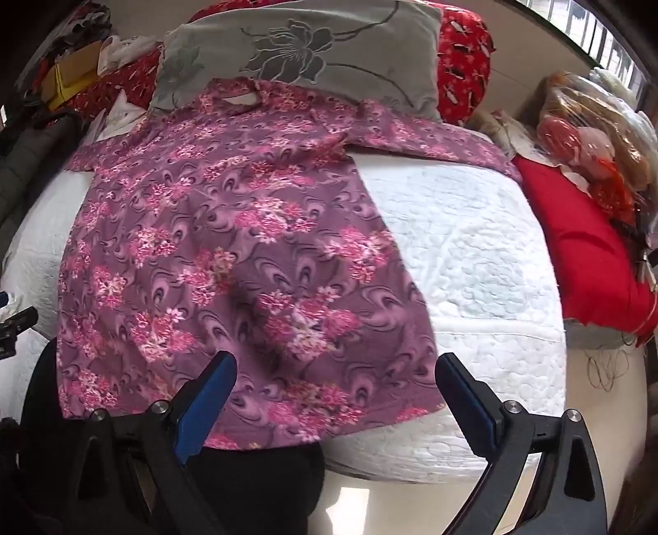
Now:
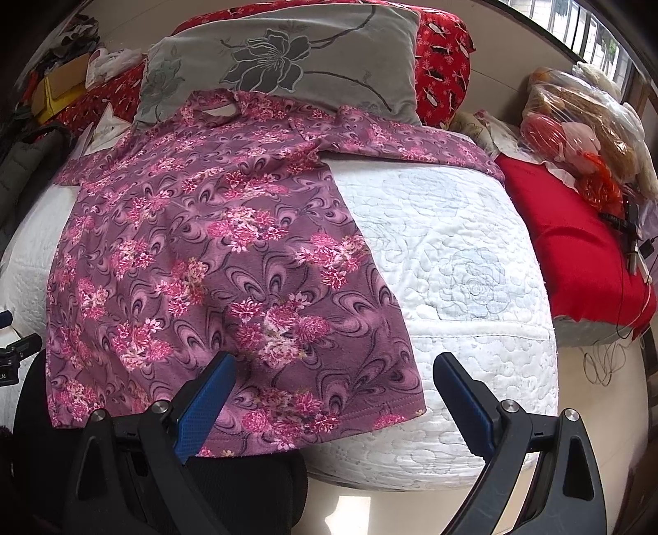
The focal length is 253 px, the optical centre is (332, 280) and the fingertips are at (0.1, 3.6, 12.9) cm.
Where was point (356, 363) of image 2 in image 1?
[383, 357]
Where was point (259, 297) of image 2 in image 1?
[288, 289]
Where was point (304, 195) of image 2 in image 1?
[331, 188]
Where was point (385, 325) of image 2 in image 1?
[412, 320]
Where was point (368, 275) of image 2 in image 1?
[396, 270]
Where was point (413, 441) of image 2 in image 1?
[431, 434]
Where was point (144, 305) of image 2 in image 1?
[165, 295]
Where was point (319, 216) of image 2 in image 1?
[347, 210]
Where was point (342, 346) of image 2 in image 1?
[370, 340]
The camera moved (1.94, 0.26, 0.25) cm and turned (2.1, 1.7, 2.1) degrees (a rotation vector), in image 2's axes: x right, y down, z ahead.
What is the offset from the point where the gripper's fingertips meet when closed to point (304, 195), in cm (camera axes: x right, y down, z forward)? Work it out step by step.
Match in image 1: (331, 188)
Lens distortion: too large to triangulate
Depth by eye ≈ 28.2 cm
Right of the camera ≈ -3.3 cm
Down from the camera ≈ -9.9 cm
Offset = (right, down, depth) - fingertips = (-3.3, -9.9, 28.2) - (0.1, 3.6, 12.9) = (-3.4, -13.5, 15.3) cm
Would the fingertips close on that exact spot? no
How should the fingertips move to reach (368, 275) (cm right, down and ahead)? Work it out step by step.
Match in image 1: (396, 270)
Lens distortion: small
With the camera's turn undone = (396, 270) rotated by (-2.1, -1.7, -2.1) degrees = (388, 277)
Disparity in x = 388 - 368 = 20 px
Pixels from centre = 388 - 332 = 56 px
Depth = (focal length * move right - pixels from centre * move ahead) / disparity = (253 * 1.94 - 56 * 0.25) / 20 = (490.82 - 14) / 20 = 476.82 / 20 = 23.8 cm
Right of the camera = (x - centre x) * depth / focal length = (368 - 332) * 23.8 / 253 = 3.4 cm
Down from the camera = (y - centre y) * depth / focal length = (275 - 280) * 23.8 / 253 = -0.5 cm
Offset = (right, down, depth) - fingertips = (3.4, -0.5, 23.8) - (0.1, 3.6, 12.9) = (3.3, -4.1, 10.9) cm
Would the fingertips close on that exact spot? no
